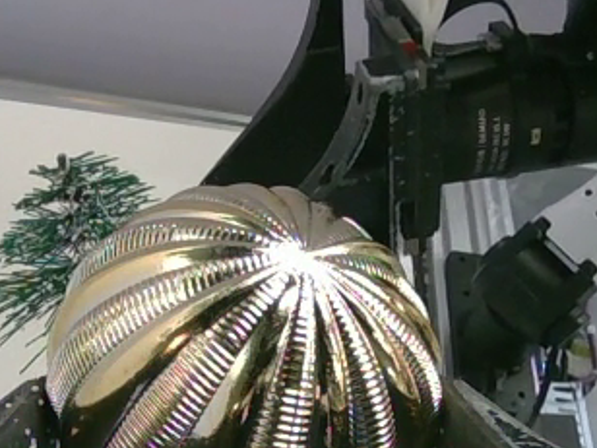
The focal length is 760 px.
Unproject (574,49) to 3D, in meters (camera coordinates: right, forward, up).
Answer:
(0.104, 0.299, 0.065)

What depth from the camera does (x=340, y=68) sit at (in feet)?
1.20

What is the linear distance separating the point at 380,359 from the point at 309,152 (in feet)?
0.88

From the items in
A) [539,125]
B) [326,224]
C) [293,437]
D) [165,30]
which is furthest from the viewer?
[165,30]

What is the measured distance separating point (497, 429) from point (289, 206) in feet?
0.18

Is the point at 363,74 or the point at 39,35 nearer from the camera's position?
the point at 363,74

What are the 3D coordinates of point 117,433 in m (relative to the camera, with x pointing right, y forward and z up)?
(-0.029, 0.118, -0.034)

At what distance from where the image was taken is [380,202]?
0.968ft

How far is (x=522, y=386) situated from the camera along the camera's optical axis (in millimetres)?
655

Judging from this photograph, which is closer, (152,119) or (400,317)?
(400,317)

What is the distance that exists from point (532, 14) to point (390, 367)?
29.55 inches

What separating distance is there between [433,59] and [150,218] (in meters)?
0.18

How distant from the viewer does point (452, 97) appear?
311mm

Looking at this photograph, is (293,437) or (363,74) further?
(363,74)

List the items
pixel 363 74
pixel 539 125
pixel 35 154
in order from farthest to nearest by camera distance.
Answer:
pixel 35 154, pixel 539 125, pixel 363 74

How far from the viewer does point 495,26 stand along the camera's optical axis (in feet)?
1.07

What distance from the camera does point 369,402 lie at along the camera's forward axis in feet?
0.40

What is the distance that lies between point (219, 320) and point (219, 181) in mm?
272

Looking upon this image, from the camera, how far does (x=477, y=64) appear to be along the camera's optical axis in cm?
31.4

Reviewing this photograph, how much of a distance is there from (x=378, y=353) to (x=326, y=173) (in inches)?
6.68

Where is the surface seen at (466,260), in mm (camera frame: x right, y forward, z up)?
(161, 739, -37)

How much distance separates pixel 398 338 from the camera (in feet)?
0.42

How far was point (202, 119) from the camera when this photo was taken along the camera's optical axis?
2.756 ft
